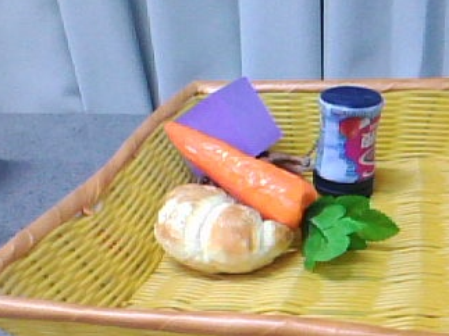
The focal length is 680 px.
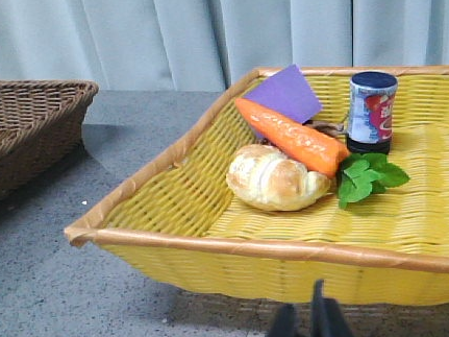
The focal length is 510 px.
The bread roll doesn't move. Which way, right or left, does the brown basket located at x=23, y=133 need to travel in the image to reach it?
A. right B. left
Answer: A. right
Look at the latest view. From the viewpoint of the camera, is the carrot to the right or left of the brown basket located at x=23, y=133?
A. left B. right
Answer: B. right
